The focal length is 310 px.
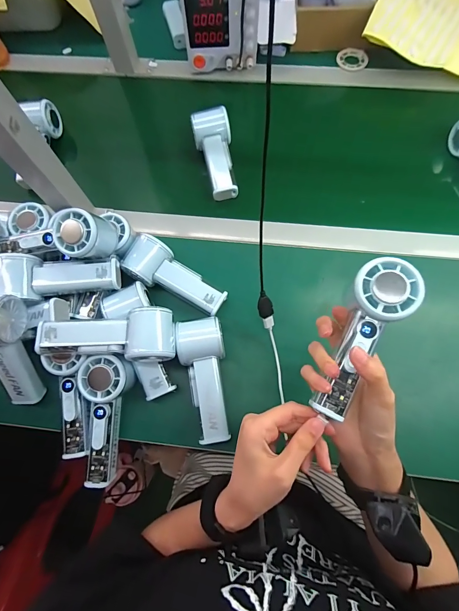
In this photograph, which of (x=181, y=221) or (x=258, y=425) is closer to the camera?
(x=258, y=425)

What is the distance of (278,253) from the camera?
19.11 inches

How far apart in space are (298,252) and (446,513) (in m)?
1.10

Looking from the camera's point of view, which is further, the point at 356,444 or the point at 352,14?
the point at 352,14

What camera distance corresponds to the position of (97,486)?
366mm

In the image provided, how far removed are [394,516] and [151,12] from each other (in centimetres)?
103.0

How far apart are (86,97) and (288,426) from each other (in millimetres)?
1023

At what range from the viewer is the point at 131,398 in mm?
415

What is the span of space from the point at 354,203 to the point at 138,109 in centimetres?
60.7

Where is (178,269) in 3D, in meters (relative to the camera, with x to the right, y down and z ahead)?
(-0.073, -0.051, 0.436)

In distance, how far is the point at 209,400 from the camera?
0.39m

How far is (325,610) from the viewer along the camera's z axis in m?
0.25

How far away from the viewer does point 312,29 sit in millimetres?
585

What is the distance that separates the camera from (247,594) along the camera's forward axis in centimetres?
25.4

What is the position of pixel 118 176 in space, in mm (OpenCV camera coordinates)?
(-403, -470, 1113)

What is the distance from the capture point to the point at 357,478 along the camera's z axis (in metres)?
0.31

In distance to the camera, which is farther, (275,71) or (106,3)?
(275,71)

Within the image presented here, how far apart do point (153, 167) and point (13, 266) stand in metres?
0.61

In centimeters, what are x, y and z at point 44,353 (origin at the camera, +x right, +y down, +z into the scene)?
(-21.3, 5.5, 35.5)

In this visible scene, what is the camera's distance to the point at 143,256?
424 millimetres

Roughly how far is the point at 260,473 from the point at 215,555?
109 millimetres

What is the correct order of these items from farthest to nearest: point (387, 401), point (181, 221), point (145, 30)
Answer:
point (145, 30) > point (181, 221) > point (387, 401)

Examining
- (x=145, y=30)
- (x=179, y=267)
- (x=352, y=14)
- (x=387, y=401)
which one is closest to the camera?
(x=387, y=401)
